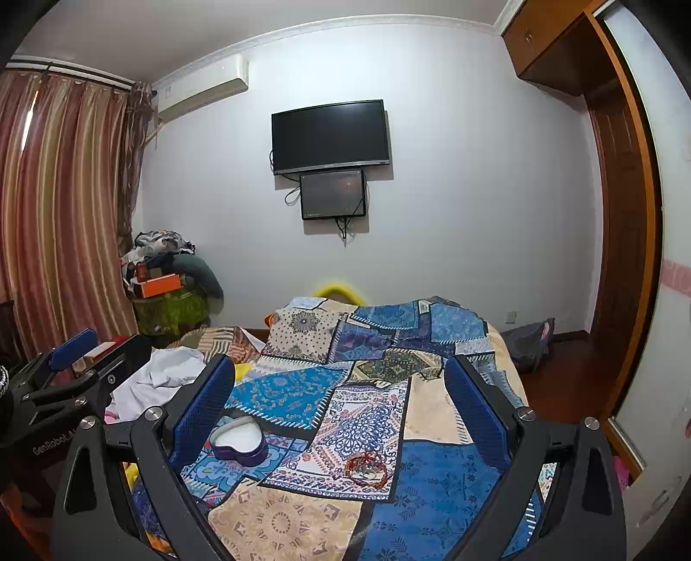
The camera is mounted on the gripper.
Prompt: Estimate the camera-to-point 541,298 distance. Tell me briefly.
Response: Its depth is about 5.0 feet.

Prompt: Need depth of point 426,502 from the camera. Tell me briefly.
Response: Looks like 0.7 feet.

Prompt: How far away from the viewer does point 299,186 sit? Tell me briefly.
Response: 5.1 feet, roughly.

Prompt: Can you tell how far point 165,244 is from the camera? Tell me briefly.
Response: Point 165,244 sits about 5.2 feet away.

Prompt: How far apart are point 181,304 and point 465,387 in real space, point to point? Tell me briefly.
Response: Somewhere around 6.0 feet.

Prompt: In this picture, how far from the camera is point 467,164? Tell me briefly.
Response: 4.6 feet or so.

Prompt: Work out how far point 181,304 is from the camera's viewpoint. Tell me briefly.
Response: The depth is 5.2 feet.

